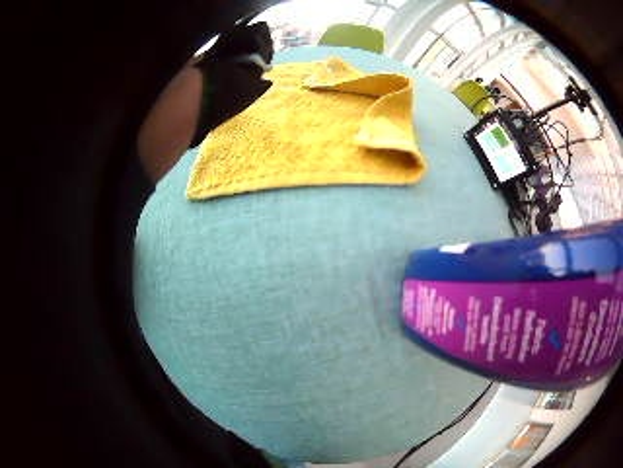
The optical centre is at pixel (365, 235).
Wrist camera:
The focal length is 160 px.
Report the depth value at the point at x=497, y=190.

0.238 meters

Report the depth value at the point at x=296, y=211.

0.118 meters

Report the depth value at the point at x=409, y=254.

0.138 meters

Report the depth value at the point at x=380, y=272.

0.127 meters

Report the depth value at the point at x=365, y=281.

0.121 meters

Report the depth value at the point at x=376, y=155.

0.146 meters

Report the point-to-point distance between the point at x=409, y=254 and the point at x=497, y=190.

0.270 meters

